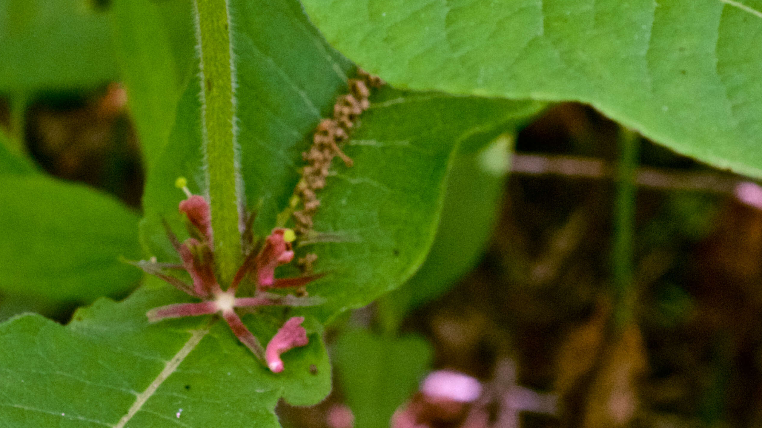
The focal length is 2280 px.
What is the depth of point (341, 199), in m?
0.445
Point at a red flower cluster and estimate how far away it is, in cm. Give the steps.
Pixel: (230, 293)
Opposite edges: (168, 236), (307, 336)
Size in pixels = sqrt((307 - 168)^2 + (336 - 236)^2) = 171 px
Real size: about 3.3 cm
Distance = focal length * real size / size in pixels = 2280 * 3.3 / 171 = 44.0 cm
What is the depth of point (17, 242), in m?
0.521
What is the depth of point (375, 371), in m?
0.570
